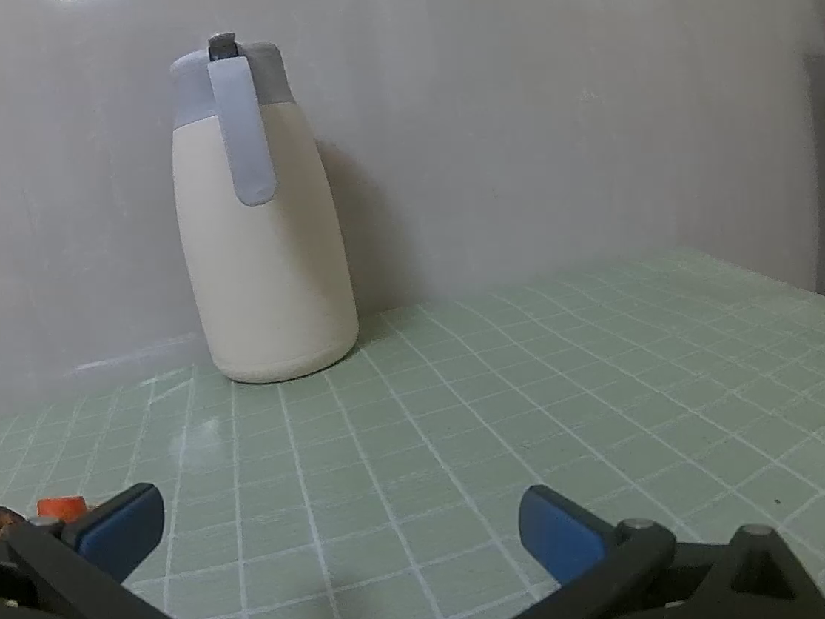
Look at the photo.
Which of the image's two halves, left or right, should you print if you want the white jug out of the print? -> right
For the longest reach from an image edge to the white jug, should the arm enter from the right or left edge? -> right
